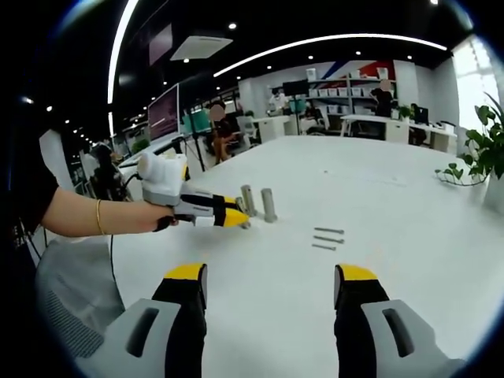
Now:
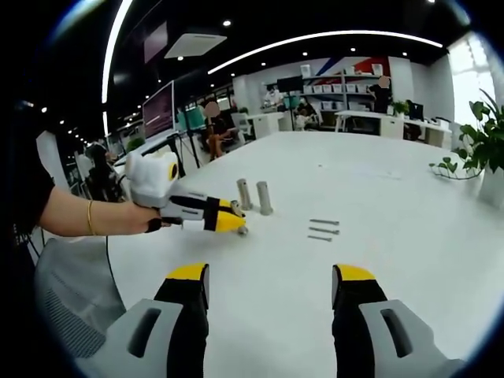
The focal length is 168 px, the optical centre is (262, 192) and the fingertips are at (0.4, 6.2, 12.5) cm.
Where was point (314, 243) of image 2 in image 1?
[318, 251]
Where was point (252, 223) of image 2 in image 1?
[256, 229]
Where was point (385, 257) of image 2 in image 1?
[389, 264]
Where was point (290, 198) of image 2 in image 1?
[295, 204]
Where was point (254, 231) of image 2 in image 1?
[258, 237]
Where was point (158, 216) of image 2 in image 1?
[171, 213]
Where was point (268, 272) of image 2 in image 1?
[270, 279]
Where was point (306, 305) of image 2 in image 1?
[309, 311]
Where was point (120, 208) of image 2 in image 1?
[130, 206]
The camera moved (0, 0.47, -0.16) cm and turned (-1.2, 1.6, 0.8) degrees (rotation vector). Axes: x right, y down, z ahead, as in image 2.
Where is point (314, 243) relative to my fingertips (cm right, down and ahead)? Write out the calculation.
Same point in image 1: (318, 251)
Lens distortion: small
With the camera's turn undone = (318, 251) rotated by (1.2, -1.6, -0.8) degrees = (313, 246)
Parallax in y = 246 - 243 = 3 px, too small to triangulate
Depth by eye ≈ 24.1 cm
Right of the camera ≈ 8.0 cm
Down from the camera ≈ 7.9 cm
Offset = (right, down, depth) - fingertips = (8.0, 7.9, 24.1) - (0.4, 6.2, 12.5) = (7.6, 1.7, 11.6) cm
Between the fingers? no
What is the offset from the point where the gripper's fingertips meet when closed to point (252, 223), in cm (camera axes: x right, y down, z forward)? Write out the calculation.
Same point in image 1: (256, 229)
Lens distortion: small
With the camera's turn undone = (256, 229) rotated by (1.2, -1.6, -0.8) degrees = (252, 225)
Parallax in y = 225 - 223 = 2 px, too small to triangulate
Depth by eye ≈ 31.1 cm
Right of the camera = (x - centre x) × depth / focal length = (252 - 262) × 31.1 / 168 = -1.9 cm
Down from the camera = (y - centre y) × depth / focal length = (223 - 192) × 31.1 / 168 = 5.7 cm
Offset = (right, down, depth) - fingertips = (-1.9, 5.7, 31.1) - (0.4, 6.2, 12.5) = (-2.3, -0.5, 18.6) cm
Between the fingers? no
